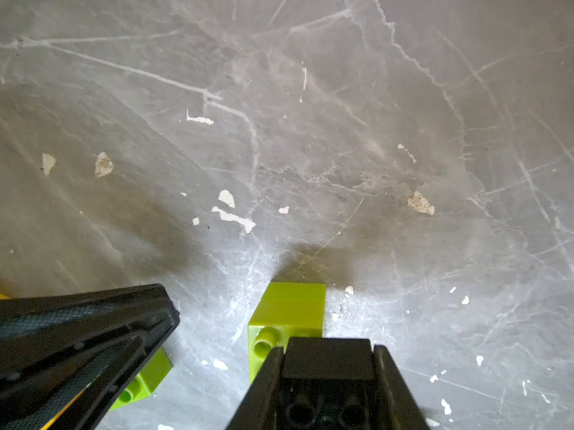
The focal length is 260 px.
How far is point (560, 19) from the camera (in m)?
0.122
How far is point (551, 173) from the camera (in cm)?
13.4
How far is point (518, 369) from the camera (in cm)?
15.3
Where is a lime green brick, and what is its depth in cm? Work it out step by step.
Location: (296, 320)
Opposite edges: (248, 331), (322, 333)
Size in pixels = √((322 - 248)² + (333 - 331)²) = 74 px
Actual size ≈ 3.0 cm
Distance = focal length × actual size / size in pixels = 260 × 3.0 / 74 = 10.5 cm
